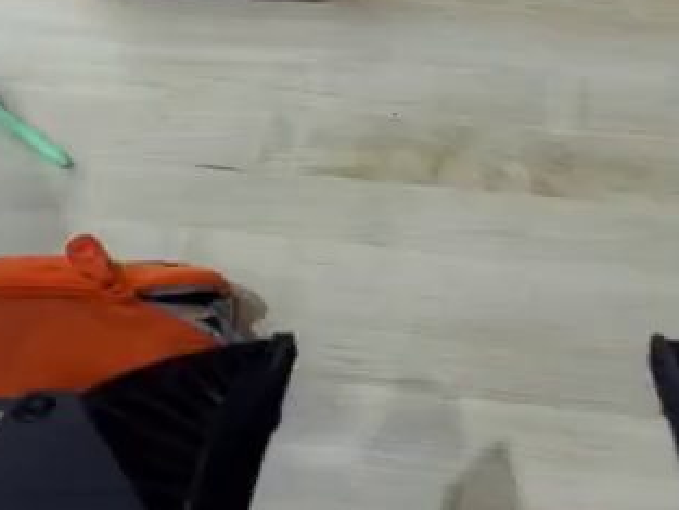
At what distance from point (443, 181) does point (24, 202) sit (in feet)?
0.943

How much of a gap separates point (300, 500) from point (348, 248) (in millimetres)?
161

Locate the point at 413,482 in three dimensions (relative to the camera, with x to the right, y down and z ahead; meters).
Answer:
(0.044, 0.135, 0.466)

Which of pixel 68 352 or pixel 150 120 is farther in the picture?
pixel 150 120

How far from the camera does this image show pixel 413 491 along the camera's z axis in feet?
1.524

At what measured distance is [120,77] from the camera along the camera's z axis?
0.606 meters

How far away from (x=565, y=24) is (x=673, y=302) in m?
0.215

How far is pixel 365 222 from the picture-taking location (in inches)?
20.82

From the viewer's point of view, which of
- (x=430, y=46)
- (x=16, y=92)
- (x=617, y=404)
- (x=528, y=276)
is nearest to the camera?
(x=617, y=404)

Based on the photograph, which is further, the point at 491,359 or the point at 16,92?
the point at 16,92

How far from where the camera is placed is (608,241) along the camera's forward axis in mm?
489

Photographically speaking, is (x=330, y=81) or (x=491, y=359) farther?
(x=330, y=81)

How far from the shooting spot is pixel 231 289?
49.4 cm

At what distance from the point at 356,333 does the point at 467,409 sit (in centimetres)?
8.5

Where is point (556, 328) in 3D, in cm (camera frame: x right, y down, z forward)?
(13.4, 4.6, 47.8)

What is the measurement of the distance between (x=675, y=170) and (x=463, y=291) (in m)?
0.162

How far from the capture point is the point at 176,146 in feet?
1.891

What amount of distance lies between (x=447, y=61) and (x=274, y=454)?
11.42 inches

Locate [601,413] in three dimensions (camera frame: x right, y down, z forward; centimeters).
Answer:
(15.6, 9.5, 45.5)

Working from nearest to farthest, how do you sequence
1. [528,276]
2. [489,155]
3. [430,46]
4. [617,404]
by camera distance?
[617,404]
[528,276]
[489,155]
[430,46]

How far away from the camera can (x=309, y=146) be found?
0.556 metres

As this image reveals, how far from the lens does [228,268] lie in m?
0.538

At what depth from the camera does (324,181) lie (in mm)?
545
